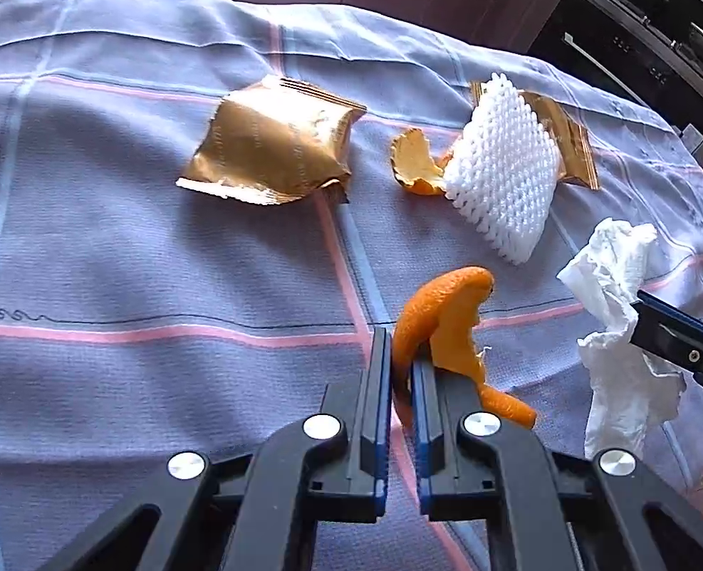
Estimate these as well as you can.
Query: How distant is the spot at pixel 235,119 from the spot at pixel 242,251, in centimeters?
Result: 6.6 centimeters.
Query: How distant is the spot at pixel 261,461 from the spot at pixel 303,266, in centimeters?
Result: 12.3 centimeters.
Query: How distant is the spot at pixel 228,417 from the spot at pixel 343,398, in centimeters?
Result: 6.8 centimeters.
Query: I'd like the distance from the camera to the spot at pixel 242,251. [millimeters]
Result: 185 millimeters.
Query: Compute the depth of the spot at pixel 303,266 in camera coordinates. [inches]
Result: 7.6 inches.
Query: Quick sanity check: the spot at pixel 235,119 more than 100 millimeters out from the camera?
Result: Yes.
